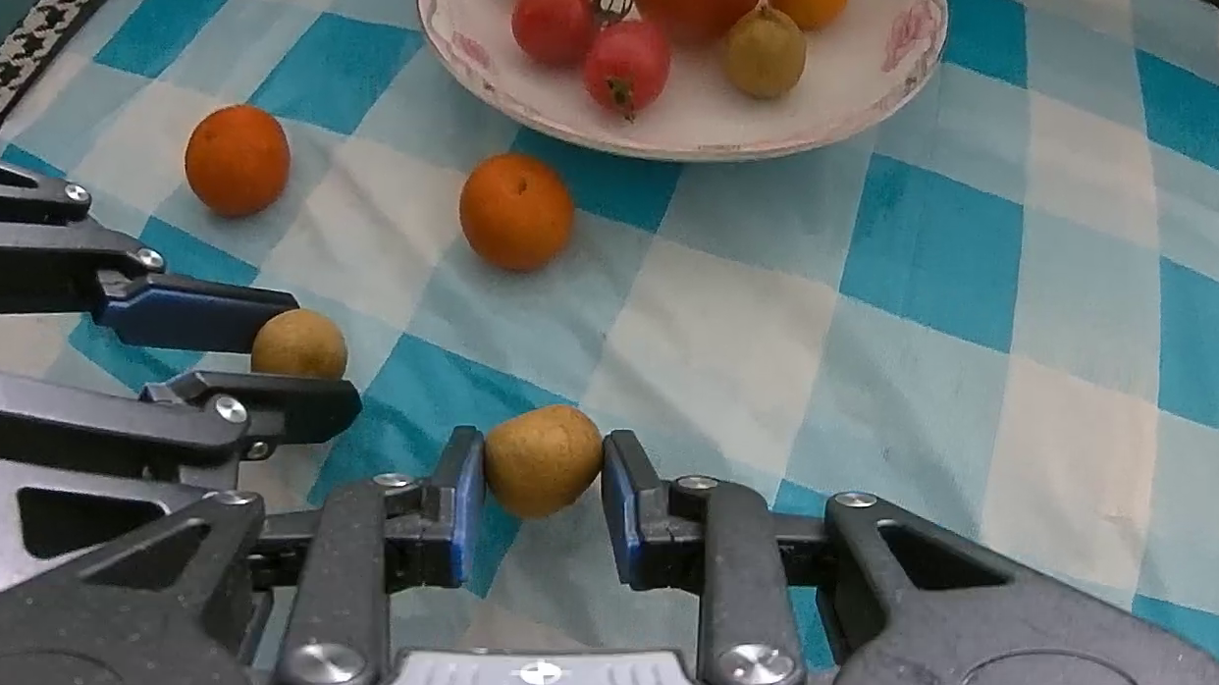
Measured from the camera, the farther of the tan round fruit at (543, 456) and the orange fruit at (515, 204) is the orange fruit.
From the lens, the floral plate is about 8.4 inches away.
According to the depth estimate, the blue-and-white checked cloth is 6.9 inches from the camera.
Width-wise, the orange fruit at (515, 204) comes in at 1.2 inches.
